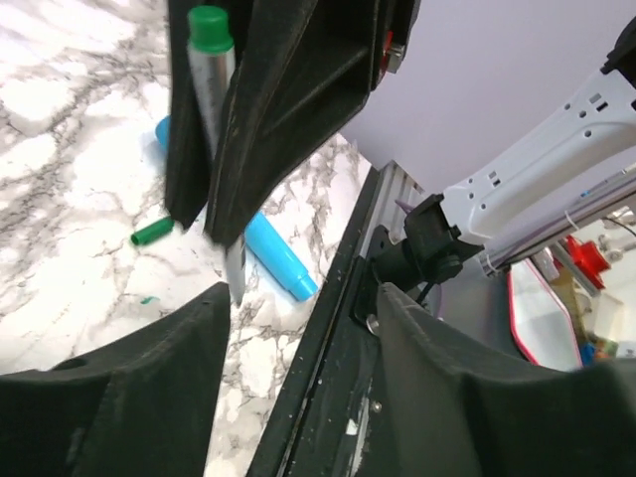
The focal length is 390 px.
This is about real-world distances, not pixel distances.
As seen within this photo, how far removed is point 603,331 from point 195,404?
109.55 inches

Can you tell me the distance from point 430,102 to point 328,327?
45.5cm

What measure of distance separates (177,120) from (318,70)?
0.150ft

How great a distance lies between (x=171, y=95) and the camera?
107mm

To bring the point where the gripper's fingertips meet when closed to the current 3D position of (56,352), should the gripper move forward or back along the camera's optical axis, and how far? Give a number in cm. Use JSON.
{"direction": "forward", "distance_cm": 11.2}

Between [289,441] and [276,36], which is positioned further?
[289,441]

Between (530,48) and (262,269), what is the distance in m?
0.526

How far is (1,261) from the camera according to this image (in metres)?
0.267

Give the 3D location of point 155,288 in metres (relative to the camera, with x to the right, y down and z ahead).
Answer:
(-0.141, 0.039, 0.330)

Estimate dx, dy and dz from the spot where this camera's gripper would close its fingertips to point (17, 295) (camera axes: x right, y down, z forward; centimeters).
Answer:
(-20.1, 1.7, 11.4)

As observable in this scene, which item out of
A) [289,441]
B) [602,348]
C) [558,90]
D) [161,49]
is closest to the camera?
[289,441]

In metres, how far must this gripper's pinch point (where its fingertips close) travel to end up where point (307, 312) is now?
0.287

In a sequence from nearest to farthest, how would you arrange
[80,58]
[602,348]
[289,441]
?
[289,441] → [80,58] → [602,348]

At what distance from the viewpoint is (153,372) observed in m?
0.076

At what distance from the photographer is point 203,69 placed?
9.7 centimetres

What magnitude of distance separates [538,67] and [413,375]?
672 mm

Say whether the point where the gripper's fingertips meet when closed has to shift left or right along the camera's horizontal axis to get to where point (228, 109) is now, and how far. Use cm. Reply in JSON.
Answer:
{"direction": "left", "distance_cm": 1.9}

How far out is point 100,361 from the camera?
74 mm

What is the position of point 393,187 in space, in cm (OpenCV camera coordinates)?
(13.5, -10.5, 72.9)

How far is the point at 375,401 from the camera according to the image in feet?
1.387

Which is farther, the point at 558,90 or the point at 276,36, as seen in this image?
the point at 558,90

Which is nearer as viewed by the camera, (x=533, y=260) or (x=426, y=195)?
(x=426, y=195)

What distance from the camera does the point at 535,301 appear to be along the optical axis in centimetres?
86.6

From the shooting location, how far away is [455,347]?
0.084m

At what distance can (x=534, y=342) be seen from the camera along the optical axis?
74.4 cm

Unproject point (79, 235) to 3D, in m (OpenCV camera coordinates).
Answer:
(-0.195, -0.007, 0.311)

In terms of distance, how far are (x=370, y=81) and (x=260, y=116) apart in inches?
2.13
